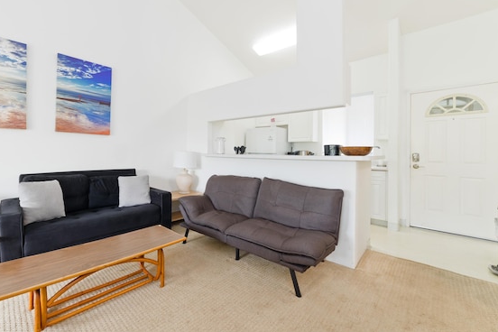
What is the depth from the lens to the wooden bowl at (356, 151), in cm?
232.8
